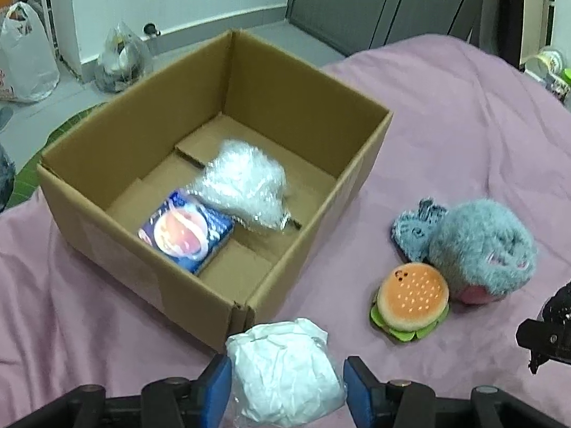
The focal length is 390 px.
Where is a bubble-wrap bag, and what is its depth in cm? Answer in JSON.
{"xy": [245, 184], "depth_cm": 26.8}
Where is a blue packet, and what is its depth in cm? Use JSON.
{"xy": [186, 229], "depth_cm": 25.8}
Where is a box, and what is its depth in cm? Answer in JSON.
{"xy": [148, 143], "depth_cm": 27.8}
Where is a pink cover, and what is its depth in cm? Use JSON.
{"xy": [12, 322], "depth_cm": 22.4}
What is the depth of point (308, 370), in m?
0.137
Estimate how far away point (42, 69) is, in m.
0.908
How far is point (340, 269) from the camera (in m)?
0.298
